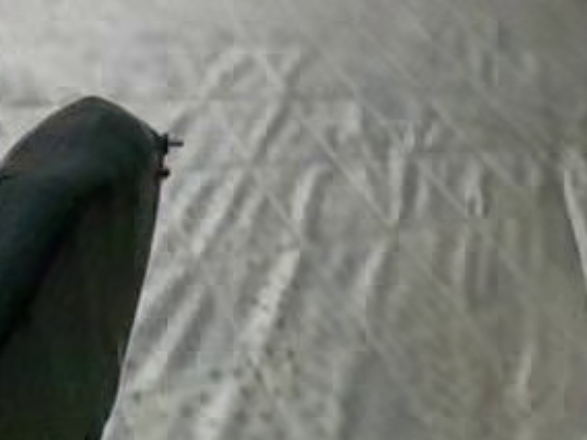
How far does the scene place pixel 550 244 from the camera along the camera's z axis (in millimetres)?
789

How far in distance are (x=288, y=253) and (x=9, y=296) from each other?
0.605 m

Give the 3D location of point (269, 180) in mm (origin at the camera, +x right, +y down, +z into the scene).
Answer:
(-20, -34, 723)

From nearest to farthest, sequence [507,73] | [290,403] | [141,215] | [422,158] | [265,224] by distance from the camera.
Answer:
[141,215] → [290,403] → [265,224] → [422,158] → [507,73]

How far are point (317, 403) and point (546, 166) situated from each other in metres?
0.434

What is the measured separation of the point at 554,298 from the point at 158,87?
0.399 metres

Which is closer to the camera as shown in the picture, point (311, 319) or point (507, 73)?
point (311, 319)

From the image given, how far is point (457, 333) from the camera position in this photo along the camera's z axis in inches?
26.27

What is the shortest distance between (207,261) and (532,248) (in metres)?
0.316

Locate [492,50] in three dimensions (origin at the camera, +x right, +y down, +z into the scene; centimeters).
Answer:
(25.1, -21.2, 103.5)

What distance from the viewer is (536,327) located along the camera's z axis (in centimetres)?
70.3

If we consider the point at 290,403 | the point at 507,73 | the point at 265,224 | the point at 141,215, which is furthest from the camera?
the point at 507,73

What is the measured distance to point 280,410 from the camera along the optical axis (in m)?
0.564

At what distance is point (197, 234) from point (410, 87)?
35.9cm

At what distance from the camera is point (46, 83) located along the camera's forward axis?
72.5 cm

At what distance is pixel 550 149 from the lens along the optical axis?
2.988ft

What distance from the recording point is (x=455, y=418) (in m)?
0.608

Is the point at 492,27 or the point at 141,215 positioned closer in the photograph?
the point at 141,215

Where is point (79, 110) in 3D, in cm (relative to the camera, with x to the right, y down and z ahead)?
(-2.2, -1.2, 9.0)

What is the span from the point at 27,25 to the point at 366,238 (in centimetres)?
36.3

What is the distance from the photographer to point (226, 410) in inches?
21.71

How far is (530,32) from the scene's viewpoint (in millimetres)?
1114

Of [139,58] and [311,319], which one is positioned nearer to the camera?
[311,319]
